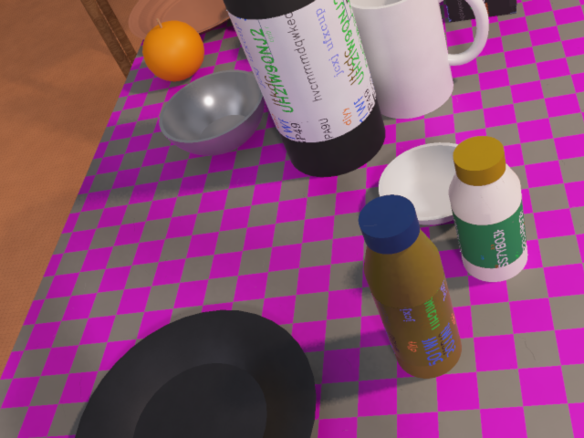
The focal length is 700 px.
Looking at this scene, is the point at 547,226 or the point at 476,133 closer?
the point at 547,226

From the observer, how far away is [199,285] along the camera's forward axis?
1.799ft

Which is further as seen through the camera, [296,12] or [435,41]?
[435,41]

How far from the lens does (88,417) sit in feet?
1.562

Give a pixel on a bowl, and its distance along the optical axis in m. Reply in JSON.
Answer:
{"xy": [213, 113], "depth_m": 0.685}

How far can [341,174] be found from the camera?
0.583 m

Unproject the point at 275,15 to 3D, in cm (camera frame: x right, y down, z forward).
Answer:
(-1.1, -13.9, 47.7)

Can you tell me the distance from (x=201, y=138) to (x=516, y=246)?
1.106 feet

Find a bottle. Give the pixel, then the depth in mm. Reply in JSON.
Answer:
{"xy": [409, 287], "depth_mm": 369}

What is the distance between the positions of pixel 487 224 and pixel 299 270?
157mm

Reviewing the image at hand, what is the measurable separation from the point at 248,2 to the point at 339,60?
0.082 metres

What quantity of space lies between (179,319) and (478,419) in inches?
8.72

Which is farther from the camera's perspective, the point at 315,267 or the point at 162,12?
the point at 162,12

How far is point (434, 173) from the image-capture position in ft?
1.780

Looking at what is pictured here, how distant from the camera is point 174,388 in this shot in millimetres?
484

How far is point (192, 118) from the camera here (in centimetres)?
67.9

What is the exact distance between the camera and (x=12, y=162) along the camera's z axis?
6.355ft

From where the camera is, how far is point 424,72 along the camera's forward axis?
22.57 inches

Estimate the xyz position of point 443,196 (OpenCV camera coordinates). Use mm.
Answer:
(115, -17, 526)
